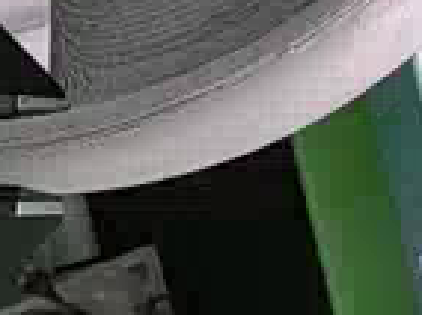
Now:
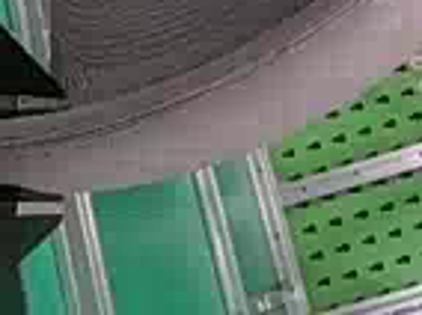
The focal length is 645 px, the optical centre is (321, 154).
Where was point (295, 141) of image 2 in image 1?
out of view
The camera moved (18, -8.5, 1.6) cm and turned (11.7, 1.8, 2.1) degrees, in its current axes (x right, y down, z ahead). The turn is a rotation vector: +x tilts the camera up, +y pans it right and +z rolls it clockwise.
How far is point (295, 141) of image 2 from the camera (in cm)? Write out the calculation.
Same point in image 1: out of view, so can't triangulate
Depth ≈ 122.7 cm
